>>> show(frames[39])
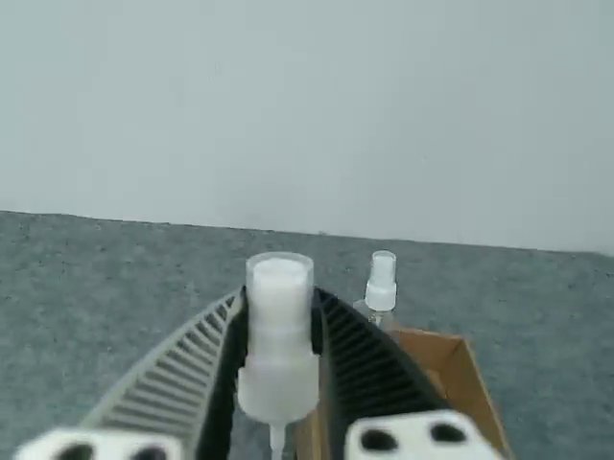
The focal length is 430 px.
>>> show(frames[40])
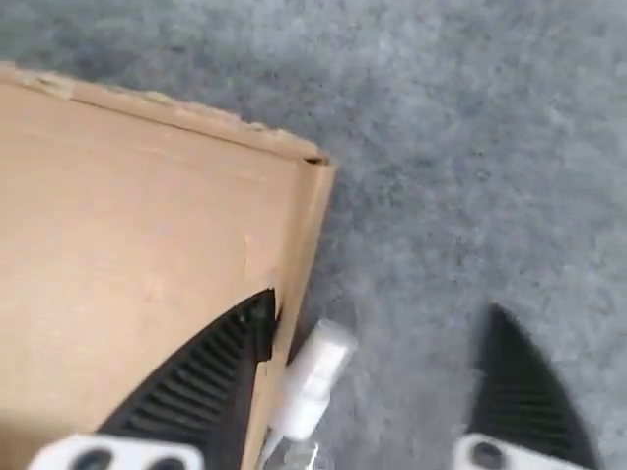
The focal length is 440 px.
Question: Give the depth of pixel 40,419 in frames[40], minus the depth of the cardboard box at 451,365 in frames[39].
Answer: -24.3 centimeters

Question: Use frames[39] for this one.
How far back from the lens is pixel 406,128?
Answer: about 49.4 centimeters

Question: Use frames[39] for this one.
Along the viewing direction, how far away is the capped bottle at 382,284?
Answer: about 31.5 centimeters

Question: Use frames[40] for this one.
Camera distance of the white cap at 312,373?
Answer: about 16.4 centimeters

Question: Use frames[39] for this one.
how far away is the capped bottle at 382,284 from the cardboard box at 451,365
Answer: about 15.7 centimeters

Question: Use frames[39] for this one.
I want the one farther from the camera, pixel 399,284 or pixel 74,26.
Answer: pixel 399,284

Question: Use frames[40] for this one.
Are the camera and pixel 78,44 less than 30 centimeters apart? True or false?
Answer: true

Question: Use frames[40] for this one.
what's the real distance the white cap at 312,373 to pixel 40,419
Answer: about 10.5 centimeters

